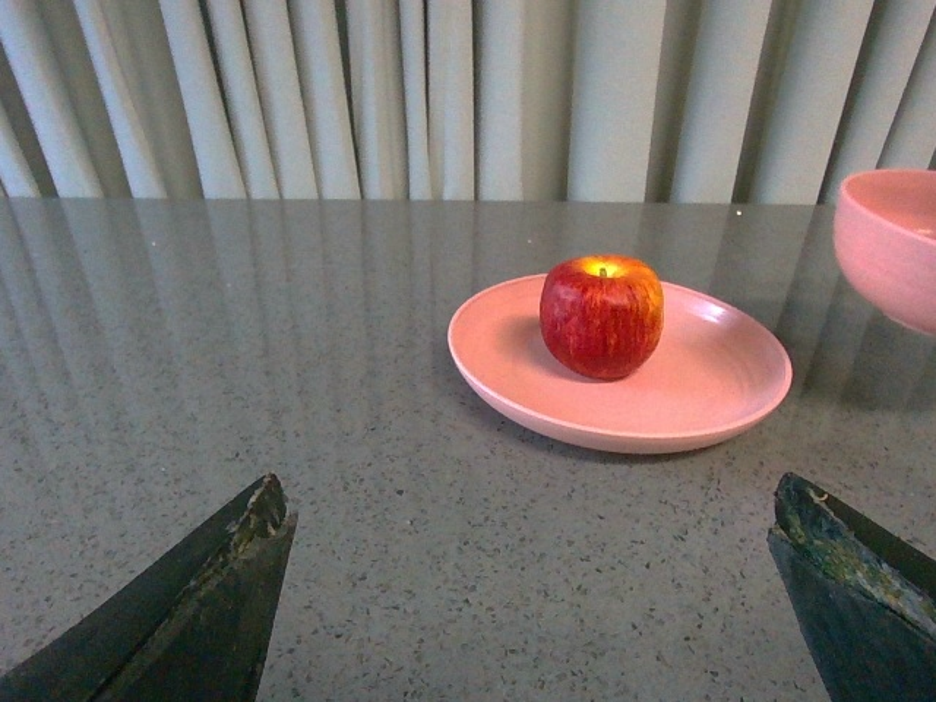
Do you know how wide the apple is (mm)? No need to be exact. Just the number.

68

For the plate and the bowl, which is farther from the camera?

plate

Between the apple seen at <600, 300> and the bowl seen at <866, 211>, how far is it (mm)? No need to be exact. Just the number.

139

